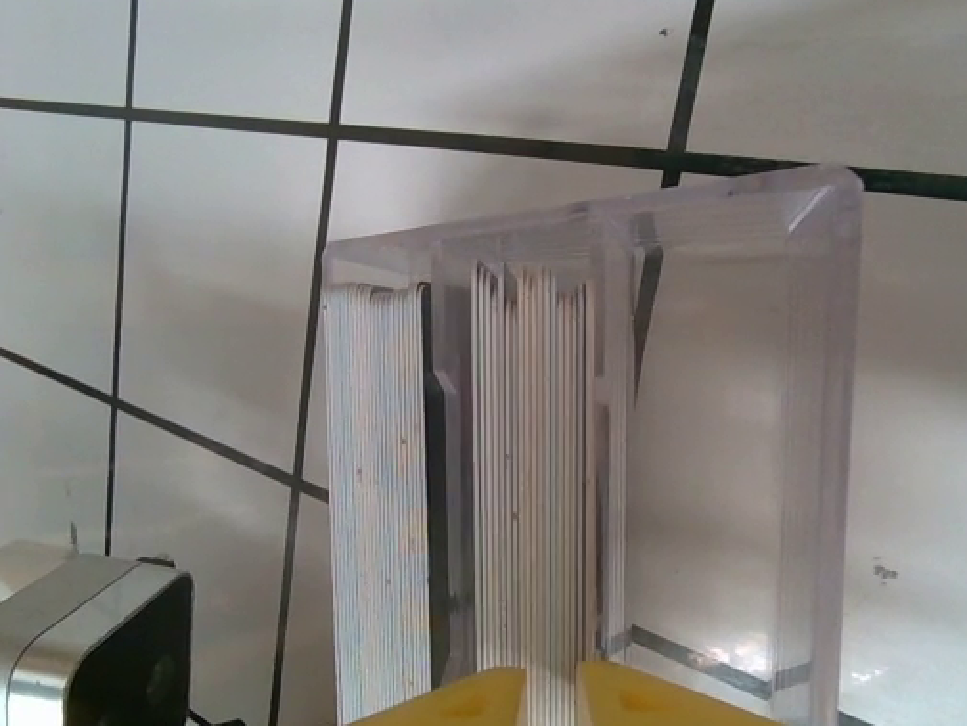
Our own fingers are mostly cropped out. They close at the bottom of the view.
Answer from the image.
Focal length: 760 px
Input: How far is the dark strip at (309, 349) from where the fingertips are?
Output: It measures 5.9 inches.
